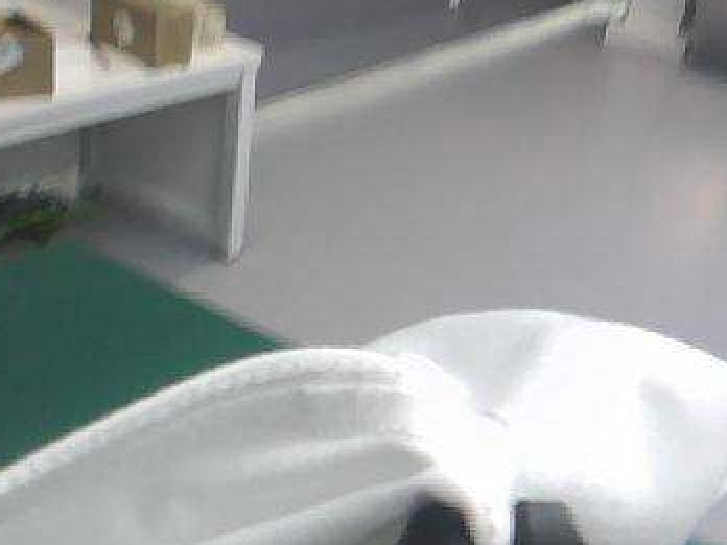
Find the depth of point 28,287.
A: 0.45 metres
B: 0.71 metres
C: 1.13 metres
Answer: C: 1.13 metres
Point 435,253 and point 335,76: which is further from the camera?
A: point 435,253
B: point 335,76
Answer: B: point 335,76
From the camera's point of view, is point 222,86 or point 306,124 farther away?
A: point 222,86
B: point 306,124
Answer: B: point 306,124
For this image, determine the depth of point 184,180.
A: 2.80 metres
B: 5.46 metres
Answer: A: 2.80 metres
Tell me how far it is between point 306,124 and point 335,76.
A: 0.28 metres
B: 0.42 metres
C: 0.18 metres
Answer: B: 0.42 metres
